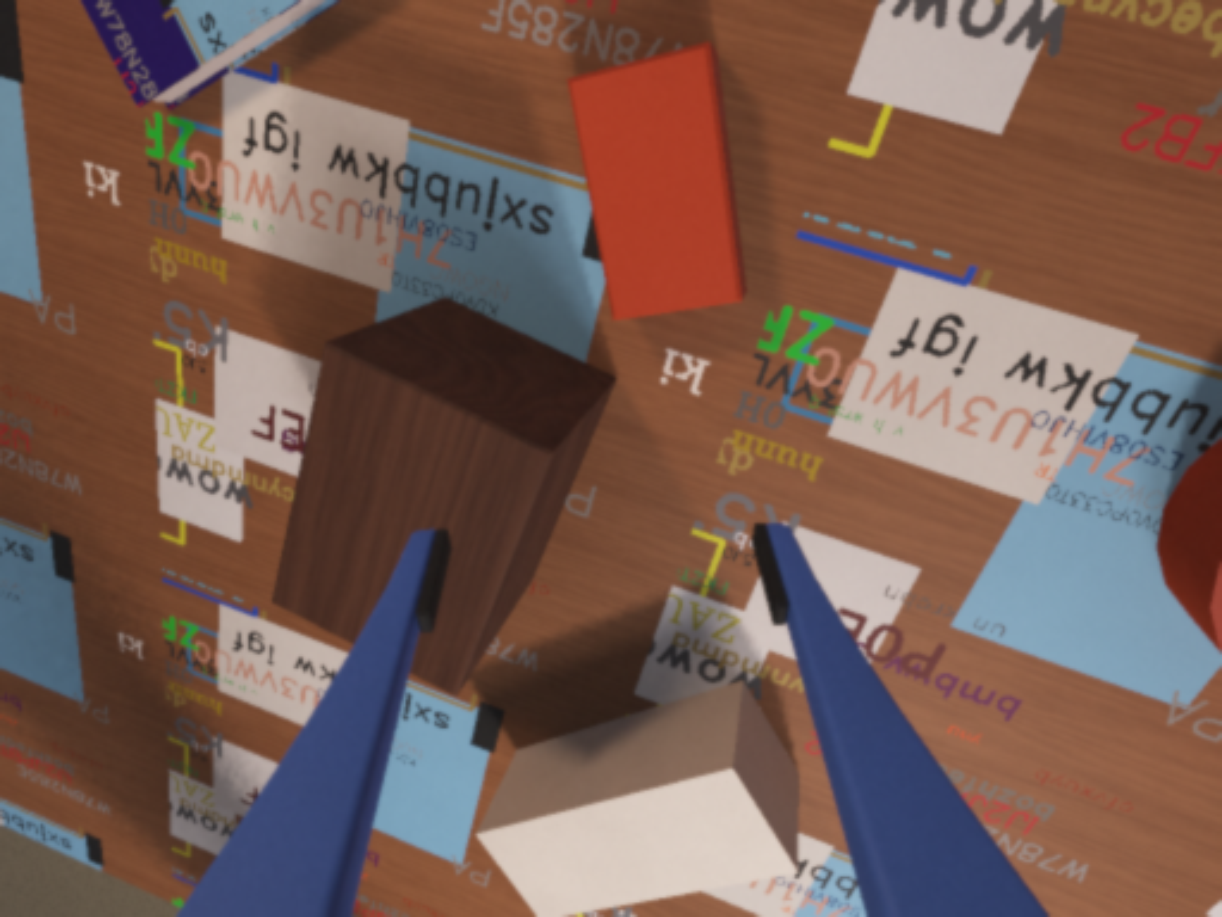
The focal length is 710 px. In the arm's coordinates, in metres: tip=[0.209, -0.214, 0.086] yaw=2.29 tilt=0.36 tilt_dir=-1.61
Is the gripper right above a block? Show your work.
Block: at (662, 182)
Going straight down, the gripper lands at: (705, 343)
Gap right in the image ≈ -0.010 m
Gap up in the image ≈ 0.045 m
Image right, in the arm's axes = (cos(yaw), sin(yaw)) = (cos(2.29), sin(2.29)) = (-0.659, 0.752)
Image up, in the arm's axes = (-sin(yaw), cos(yaw)) = (-0.752, -0.659)
Move = gap right × image right + gap up × image up = -0.010 × (-0.659, 0.752) + 0.045 × (-0.752, -0.659) = (-0.027, -0.037) m
New position = tip + move = (0.209, -0.214) + (-0.027, -0.037) = (0.182, -0.251) m
Length of the move = √((-0.027)² + (-0.037)²) = 0.046 m
Lined up (within 0.02 m)? 0.046 ≥ 0.02, so no
